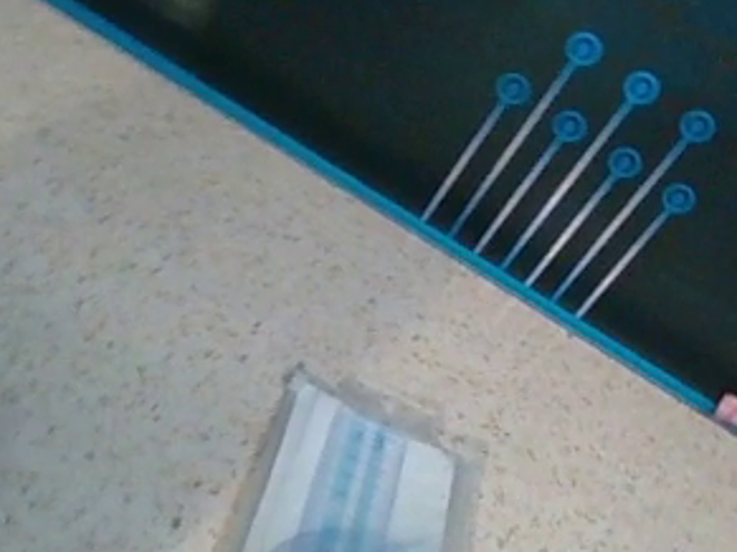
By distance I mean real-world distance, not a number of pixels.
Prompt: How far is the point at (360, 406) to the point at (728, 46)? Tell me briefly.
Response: Estimated: 26.2 centimeters.

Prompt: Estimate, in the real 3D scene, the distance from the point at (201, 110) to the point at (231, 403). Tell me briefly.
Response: roughly 19.8 centimeters

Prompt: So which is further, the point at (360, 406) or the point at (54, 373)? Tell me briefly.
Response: My answer is the point at (360, 406).

